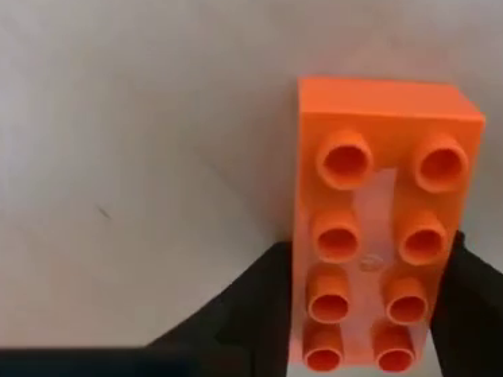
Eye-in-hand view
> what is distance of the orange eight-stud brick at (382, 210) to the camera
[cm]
That's 8.3 centimeters.
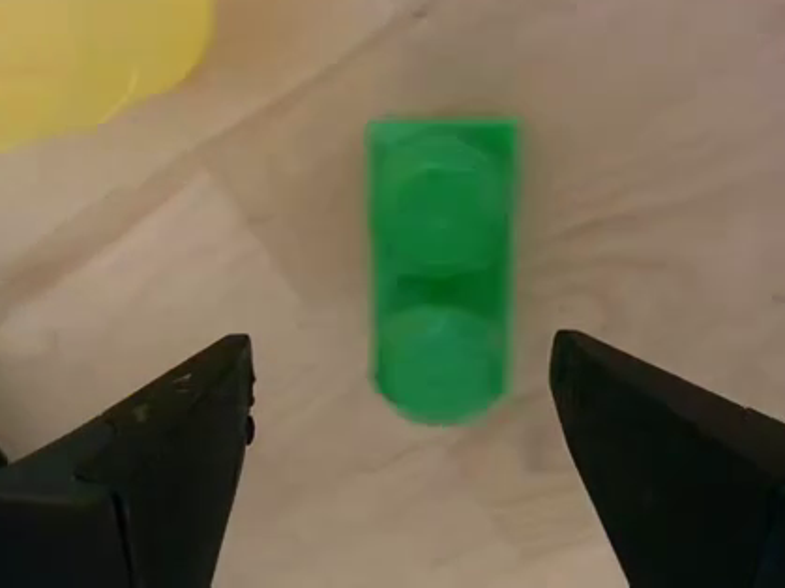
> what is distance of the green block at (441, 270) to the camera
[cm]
That's 11.4 centimeters.
